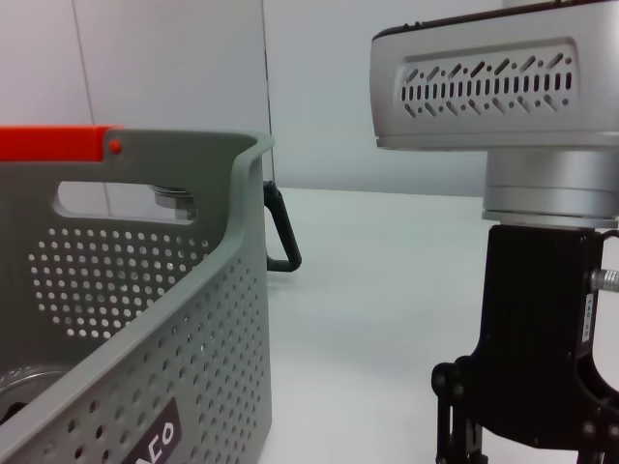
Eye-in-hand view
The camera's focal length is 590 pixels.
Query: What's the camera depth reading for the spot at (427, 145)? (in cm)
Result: 22.6 cm
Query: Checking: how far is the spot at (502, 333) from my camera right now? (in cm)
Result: 23.6 cm
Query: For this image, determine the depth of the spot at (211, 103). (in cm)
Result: 76.7 cm
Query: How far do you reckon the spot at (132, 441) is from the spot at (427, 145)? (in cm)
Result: 15.4 cm
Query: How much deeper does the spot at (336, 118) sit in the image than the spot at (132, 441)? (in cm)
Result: 68.7 cm
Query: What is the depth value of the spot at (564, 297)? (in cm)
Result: 22.1 cm
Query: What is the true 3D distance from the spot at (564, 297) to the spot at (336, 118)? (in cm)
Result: 71.0 cm
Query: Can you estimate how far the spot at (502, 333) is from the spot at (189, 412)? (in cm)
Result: 13.4 cm
